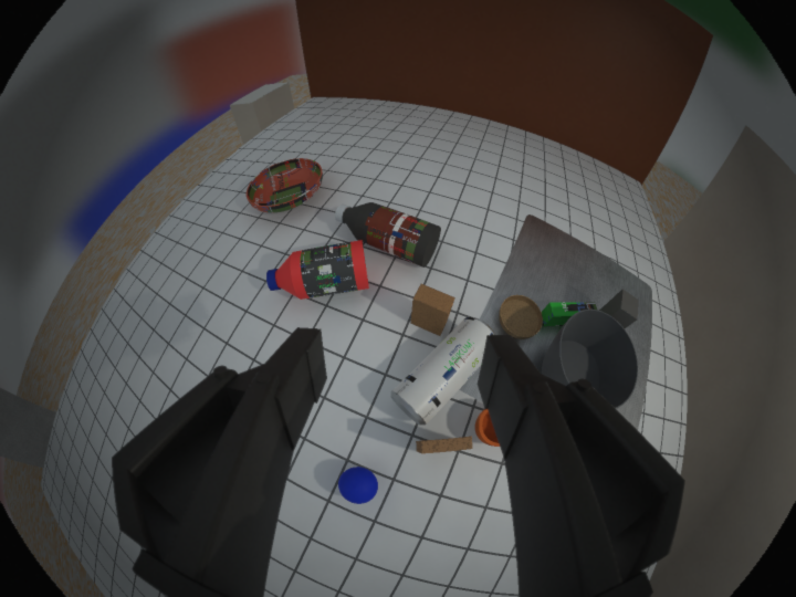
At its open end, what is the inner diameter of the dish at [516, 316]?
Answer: 6.4 cm
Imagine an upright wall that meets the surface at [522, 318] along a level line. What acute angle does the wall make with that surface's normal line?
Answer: 0°
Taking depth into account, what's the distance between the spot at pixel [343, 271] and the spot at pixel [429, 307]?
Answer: 11.7 cm
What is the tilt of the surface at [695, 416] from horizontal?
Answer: 90°
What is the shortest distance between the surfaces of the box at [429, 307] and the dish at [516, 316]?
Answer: 7.3 cm
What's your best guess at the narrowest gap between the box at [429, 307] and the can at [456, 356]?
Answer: 1.1 cm
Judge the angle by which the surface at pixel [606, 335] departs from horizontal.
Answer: 80°
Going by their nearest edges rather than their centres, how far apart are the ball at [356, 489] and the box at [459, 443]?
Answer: 5.3 cm
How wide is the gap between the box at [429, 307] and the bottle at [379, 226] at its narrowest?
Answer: 5.7 cm
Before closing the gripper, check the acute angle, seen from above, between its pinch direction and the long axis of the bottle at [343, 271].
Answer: 13°
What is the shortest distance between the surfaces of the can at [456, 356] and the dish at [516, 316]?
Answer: 3.5 cm
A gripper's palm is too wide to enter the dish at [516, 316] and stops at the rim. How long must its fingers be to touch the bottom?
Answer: 1.0 cm
